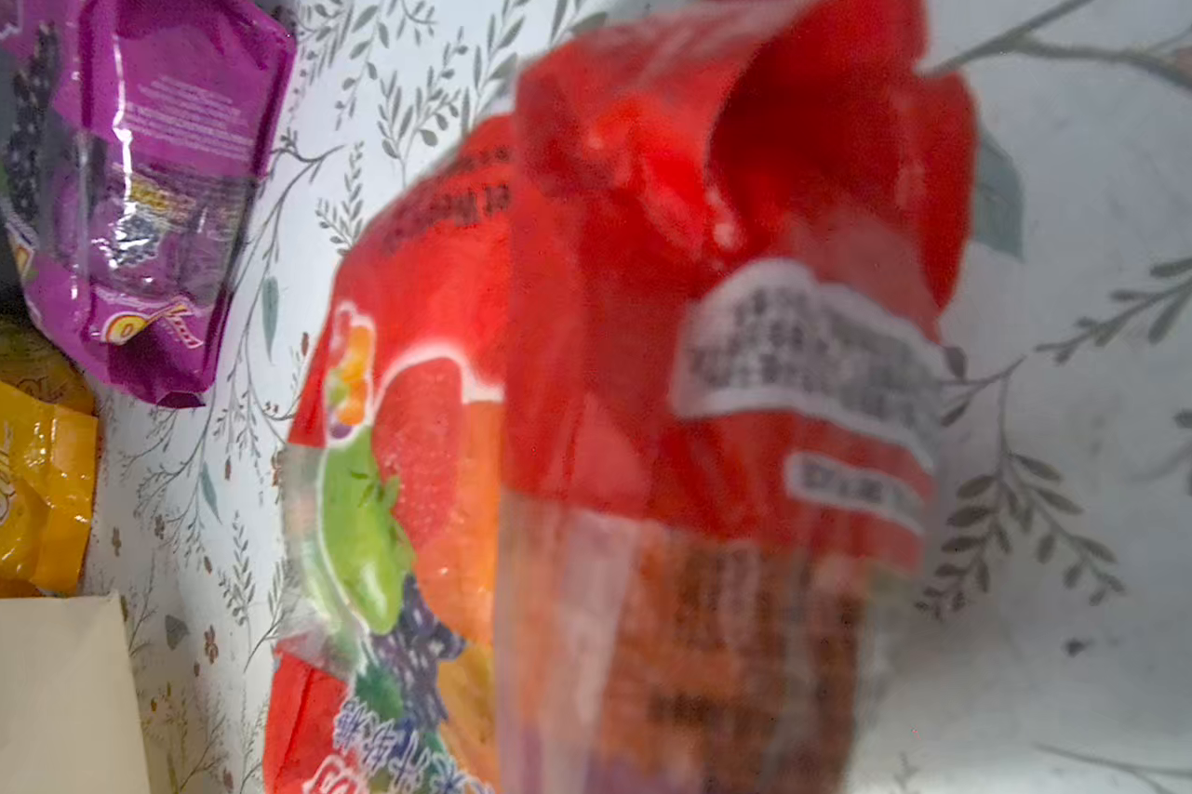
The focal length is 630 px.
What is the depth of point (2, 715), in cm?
23.6
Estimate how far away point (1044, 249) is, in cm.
10.0
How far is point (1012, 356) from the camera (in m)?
0.10
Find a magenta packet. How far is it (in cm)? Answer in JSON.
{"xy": [125, 62], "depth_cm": 21.1}
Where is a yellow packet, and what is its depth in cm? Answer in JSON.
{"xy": [13, 411], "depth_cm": 38.6}
